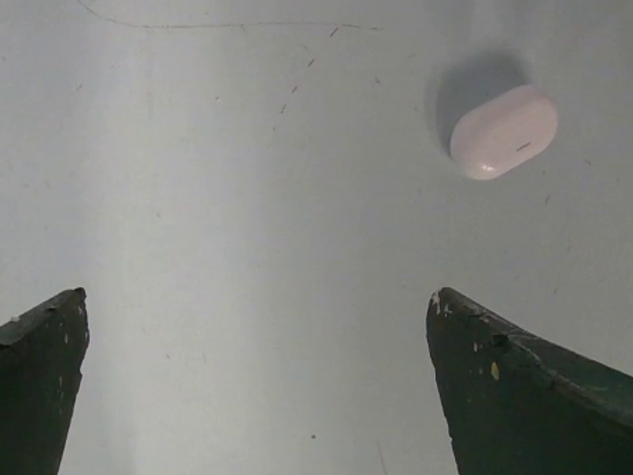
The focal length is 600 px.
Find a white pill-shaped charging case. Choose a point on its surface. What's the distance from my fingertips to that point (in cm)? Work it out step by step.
Where the fingertips would meet: at (254, 303), depth ≈ 14.9 cm
White pill-shaped charging case: at (506, 131), depth ≈ 32.4 cm
Ahead = object depth - fingertip depth = 32.4 - 14.9 = 17.5 cm
Right of the fingertips ≈ 13.4 cm
Down from the fingertips ≈ -7.0 cm
Straight-line distance = sqrt(ahead^2 + right^2 + down^2) = sqrt(17.5^2 + 13.4^2 + (-7.0)^2) = 23.1 cm
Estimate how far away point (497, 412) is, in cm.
10.3
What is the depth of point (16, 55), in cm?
25.1
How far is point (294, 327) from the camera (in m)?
0.32
